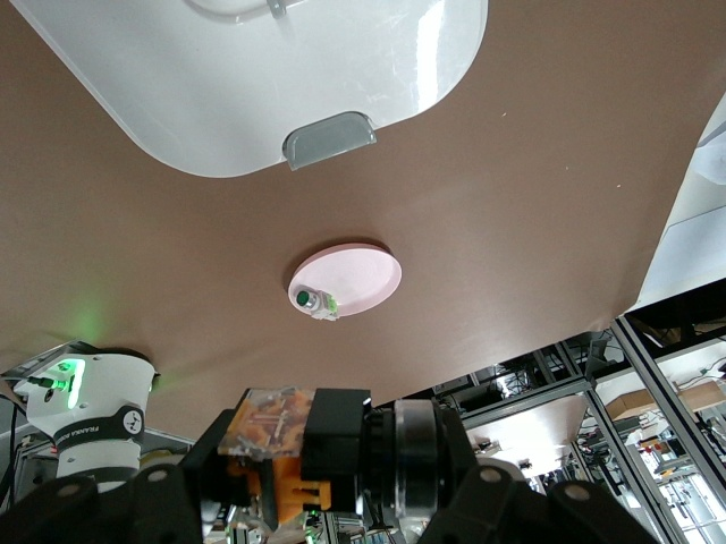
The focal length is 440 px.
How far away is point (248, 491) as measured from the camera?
0.124 metres

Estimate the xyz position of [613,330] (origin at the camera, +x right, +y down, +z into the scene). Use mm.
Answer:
(638, 139, 1131)

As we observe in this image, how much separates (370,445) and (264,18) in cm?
22.1

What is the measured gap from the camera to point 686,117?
0.593m

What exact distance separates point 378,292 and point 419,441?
0.619 meters

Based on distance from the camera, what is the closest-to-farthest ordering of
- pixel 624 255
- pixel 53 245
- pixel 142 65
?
pixel 142 65
pixel 53 245
pixel 624 255

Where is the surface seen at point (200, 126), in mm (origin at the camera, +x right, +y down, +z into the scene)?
(-104, -94, 274)

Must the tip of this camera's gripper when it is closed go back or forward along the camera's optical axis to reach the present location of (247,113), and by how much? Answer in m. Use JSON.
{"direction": "forward", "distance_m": 0.109}

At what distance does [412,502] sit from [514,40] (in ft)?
1.519

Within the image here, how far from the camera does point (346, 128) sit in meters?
0.296

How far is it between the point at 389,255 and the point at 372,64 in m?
0.412

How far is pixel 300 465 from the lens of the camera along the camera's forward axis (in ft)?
0.402

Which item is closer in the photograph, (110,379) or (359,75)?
(359,75)

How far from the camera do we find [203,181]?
1.618 feet

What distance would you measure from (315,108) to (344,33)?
4.9cm

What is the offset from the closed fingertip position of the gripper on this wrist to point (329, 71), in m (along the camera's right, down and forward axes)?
(-0.012, -0.186, 0.099)

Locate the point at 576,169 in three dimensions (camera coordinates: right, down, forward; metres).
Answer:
(0.301, -0.154, 0.625)

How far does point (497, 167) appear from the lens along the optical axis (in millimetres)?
585

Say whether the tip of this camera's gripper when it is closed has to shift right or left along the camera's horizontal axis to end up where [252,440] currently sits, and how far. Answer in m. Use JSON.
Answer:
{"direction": "left", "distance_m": 0.023}

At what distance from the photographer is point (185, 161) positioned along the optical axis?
0.959 ft

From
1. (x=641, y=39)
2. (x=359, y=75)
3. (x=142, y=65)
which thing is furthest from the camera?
(x=641, y=39)

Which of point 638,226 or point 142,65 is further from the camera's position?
point 638,226

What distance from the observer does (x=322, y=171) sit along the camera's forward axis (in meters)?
0.522

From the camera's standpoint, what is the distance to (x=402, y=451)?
0.411ft

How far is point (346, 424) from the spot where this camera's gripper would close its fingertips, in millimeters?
39

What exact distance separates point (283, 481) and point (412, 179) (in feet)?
1.601

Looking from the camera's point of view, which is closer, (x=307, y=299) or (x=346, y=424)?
(x=346, y=424)
